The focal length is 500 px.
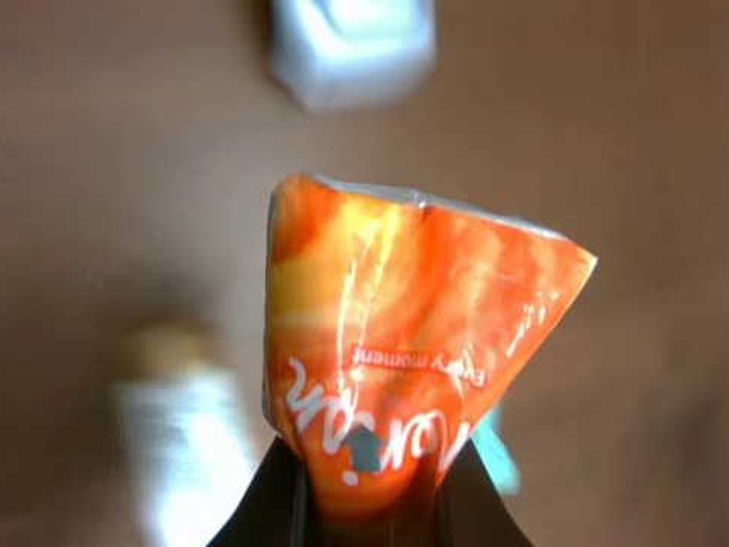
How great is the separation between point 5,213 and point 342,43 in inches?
9.14

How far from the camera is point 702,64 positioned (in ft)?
1.771

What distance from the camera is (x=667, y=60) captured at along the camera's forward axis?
520 mm

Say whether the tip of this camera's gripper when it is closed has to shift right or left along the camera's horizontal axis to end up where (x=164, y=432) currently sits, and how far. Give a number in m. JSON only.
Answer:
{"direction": "left", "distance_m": 0.129}

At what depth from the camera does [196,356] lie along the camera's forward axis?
32.9 centimetres

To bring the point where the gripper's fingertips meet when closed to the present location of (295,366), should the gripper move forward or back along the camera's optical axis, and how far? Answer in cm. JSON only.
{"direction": "back", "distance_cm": 2.1}

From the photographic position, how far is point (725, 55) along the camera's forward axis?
555 mm

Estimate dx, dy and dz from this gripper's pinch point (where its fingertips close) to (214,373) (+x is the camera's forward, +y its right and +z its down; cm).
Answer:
(23.8, -10.0, 3.3)

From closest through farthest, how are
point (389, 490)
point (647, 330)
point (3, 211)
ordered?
1. point (389, 490)
2. point (3, 211)
3. point (647, 330)

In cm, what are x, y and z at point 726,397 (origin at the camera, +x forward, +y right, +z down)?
(51.8, 38.3, 13.1)

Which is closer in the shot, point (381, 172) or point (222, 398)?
point (222, 398)

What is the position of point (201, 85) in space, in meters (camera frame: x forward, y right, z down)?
(0.342, -0.114, -0.131)

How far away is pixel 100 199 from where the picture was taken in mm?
314

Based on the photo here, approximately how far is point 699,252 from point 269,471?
579 mm

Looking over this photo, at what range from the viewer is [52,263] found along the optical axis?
302mm

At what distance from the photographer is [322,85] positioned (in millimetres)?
350

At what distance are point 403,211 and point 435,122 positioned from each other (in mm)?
356

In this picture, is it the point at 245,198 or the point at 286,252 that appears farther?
the point at 245,198

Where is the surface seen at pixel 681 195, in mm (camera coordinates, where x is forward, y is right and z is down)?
(513, 330, -81)

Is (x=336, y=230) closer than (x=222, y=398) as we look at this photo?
Yes

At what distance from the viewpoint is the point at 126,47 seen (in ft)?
1.070

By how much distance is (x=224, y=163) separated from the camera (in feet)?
1.131

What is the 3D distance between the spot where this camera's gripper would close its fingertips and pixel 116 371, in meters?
0.268

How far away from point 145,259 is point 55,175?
0.243ft

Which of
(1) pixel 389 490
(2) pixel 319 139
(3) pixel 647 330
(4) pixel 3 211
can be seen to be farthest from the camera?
(3) pixel 647 330

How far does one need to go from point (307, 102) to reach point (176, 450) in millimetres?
261

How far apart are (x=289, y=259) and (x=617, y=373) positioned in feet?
1.543
